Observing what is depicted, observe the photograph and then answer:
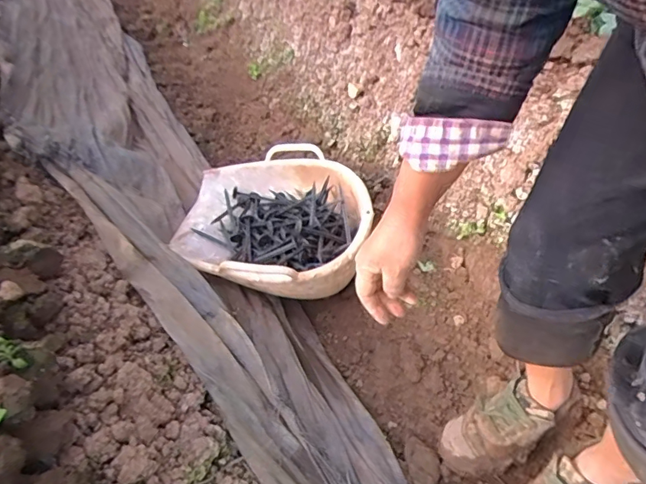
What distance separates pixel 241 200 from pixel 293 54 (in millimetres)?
728

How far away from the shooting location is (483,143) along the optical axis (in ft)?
1.383

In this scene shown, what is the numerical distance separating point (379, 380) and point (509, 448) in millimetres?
247

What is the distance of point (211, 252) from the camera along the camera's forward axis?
98.8cm

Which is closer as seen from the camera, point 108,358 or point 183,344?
point 108,358

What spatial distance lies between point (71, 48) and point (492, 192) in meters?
1.569

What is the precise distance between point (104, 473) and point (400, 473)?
42.5 cm

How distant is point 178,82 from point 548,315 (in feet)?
5.627

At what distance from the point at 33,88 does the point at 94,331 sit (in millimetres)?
834

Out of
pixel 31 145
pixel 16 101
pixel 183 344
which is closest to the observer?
pixel 183 344

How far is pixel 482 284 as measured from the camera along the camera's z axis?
976mm

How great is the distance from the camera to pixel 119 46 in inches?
81.07

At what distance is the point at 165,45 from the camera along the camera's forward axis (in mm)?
2184

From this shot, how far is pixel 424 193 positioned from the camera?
460 mm

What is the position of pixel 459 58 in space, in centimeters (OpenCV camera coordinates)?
(11.3, -15.2, 38.9)

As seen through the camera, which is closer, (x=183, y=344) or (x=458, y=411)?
(x=183, y=344)

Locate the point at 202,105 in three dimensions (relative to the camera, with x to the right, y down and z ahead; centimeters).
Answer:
(-43.5, -49.0, 168.1)

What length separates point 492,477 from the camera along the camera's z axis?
0.743 m

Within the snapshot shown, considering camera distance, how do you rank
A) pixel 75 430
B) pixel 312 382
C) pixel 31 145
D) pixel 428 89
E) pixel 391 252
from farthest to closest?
pixel 31 145, pixel 312 382, pixel 75 430, pixel 391 252, pixel 428 89

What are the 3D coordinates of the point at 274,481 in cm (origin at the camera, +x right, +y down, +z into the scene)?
(-6.5, 32.4, 62.6)

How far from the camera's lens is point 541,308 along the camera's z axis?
551 mm

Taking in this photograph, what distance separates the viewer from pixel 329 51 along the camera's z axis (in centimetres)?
145.1

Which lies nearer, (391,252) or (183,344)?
(391,252)
